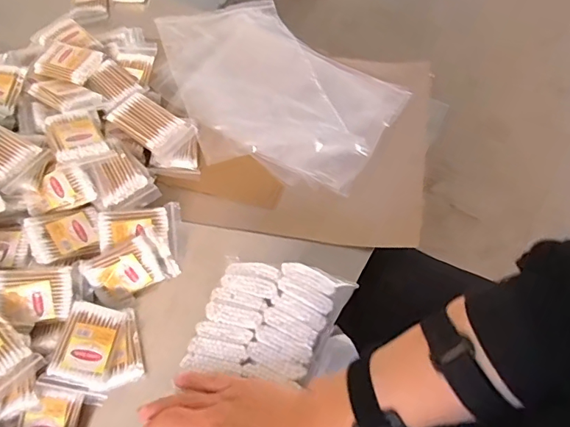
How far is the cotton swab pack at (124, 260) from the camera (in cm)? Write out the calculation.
Endpoints: (91, 290), (168, 248)
Actual span ≈ 9.7 cm
Apparent span = √((168 − 91)² + (290 − 248)²) = 88 px
Focal length ≈ 470 px
Distance from the camera = focal length × actual span / apparent span = 470 × 9.7 / 88 = 51.8 cm
